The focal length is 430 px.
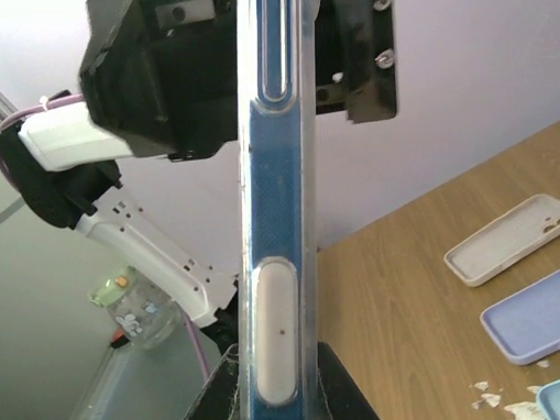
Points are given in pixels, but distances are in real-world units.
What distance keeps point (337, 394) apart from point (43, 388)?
1.32m

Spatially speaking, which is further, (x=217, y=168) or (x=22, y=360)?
(x=22, y=360)

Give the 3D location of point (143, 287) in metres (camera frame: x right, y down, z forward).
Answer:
(-0.277, 0.158, 0.869)

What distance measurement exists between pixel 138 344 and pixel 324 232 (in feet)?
1.48

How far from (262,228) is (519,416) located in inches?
16.33

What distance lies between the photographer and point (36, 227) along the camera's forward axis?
2.965 feet

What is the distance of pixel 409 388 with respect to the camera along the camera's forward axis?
45.9cm

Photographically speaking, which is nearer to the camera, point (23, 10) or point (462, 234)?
point (462, 234)

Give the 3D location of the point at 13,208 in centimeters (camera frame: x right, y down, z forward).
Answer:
(-55.1, -0.3, 88.1)

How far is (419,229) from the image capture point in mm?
667

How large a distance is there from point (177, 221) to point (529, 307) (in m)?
0.62

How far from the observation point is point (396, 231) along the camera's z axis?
0.70 metres

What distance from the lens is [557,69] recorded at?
2.236 feet

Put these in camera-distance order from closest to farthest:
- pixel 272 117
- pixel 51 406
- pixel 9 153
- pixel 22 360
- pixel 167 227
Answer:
1. pixel 272 117
2. pixel 9 153
3. pixel 167 227
4. pixel 22 360
5. pixel 51 406

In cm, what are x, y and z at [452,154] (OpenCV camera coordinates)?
(30.2, -9.7, 75.4)

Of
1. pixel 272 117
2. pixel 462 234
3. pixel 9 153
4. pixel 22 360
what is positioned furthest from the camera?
pixel 22 360

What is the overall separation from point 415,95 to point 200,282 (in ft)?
1.53

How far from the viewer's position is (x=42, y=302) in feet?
3.28

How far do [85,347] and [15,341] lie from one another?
0.587ft

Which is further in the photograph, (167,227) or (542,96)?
(167,227)

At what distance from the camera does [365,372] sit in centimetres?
51.3

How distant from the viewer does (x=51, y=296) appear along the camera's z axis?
38.95 inches

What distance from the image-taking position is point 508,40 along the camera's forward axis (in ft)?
2.19
